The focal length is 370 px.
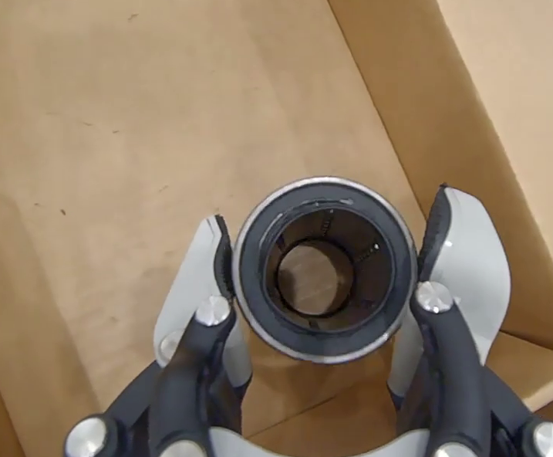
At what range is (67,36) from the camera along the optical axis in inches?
7.17

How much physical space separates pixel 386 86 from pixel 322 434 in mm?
150

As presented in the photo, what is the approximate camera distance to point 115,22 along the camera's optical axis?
18.2 cm

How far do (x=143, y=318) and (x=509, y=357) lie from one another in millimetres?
150

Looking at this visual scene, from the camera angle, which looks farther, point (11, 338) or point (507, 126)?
point (11, 338)

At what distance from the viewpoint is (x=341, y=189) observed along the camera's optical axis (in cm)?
10.6

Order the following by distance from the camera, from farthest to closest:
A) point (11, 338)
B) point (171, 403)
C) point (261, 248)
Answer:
point (11, 338) > point (261, 248) > point (171, 403)

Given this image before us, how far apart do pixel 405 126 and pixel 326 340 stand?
0.346ft

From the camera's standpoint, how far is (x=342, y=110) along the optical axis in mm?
176

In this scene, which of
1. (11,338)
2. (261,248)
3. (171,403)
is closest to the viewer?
(171,403)

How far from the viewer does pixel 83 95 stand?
17.9 centimetres

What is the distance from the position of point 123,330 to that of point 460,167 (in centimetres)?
15.6

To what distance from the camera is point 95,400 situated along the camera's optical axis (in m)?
0.168

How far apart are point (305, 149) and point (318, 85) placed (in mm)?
33

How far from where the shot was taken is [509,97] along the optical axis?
113 mm

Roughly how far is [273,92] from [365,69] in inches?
1.81

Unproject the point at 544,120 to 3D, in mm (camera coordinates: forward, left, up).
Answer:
(118, -96, 39)

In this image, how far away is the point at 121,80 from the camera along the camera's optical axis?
180 millimetres

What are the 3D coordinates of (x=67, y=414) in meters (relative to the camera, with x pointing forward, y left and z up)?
(0.168, 0.088, -0.079)

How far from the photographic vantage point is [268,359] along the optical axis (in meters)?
0.168

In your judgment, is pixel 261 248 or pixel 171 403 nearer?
pixel 171 403

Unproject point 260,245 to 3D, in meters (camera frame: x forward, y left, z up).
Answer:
(0.107, 0.005, -0.005)

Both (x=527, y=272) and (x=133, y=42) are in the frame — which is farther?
(x=133, y=42)
